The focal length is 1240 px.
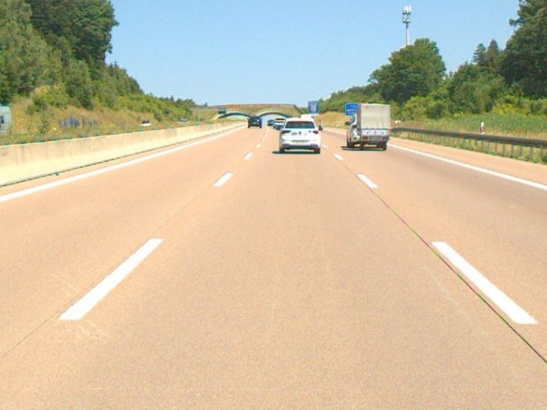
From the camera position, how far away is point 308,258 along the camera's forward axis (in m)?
13.5

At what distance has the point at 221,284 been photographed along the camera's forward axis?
451 inches

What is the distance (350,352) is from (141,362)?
1.37m

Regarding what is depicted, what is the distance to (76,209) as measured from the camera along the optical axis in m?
20.2

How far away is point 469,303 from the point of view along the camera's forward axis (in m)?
10.3

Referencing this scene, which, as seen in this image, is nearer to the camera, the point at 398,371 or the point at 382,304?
the point at 398,371

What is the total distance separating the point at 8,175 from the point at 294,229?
12.2 metres

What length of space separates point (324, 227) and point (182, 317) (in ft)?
25.8

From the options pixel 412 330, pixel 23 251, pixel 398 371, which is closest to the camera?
pixel 398 371

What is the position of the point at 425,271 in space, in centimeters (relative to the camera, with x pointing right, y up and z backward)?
(152, -63, -1236)

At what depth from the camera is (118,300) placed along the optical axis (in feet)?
34.2

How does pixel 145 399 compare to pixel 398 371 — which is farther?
pixel 398 371

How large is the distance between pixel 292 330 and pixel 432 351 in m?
1.23

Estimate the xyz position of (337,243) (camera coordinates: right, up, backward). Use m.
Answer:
(0.78, -0.44, -14.95)

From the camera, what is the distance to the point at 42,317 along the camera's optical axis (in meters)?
9.55

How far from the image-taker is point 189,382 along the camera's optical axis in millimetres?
7149

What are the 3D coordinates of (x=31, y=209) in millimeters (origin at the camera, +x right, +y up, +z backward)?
(-3893, -68, -20157)

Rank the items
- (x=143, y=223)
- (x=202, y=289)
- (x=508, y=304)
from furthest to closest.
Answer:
(x=143, y=223)
(x=202, y=289)
(x=508, y=304)

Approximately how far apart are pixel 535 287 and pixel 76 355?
4.77m

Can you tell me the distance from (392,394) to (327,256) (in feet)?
22.0

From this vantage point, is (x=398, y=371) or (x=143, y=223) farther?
(x=143, y=223)

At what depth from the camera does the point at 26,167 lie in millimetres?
29808

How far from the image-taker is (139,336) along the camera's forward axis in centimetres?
876
